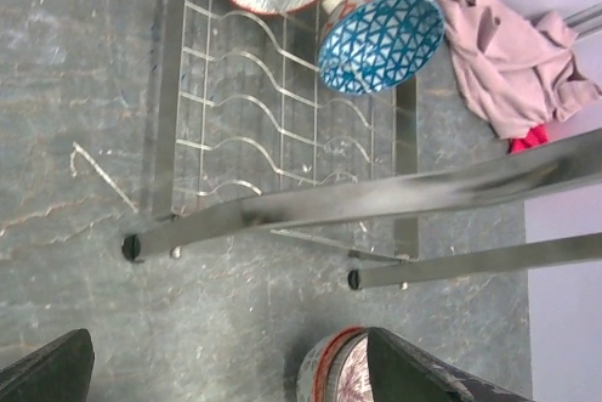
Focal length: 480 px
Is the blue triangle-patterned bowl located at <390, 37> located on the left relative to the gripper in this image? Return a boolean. False
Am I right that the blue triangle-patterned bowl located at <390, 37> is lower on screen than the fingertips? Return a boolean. False
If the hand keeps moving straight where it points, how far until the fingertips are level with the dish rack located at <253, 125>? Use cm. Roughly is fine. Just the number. 32
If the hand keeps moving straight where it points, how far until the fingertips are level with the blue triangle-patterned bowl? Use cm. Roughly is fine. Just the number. 37
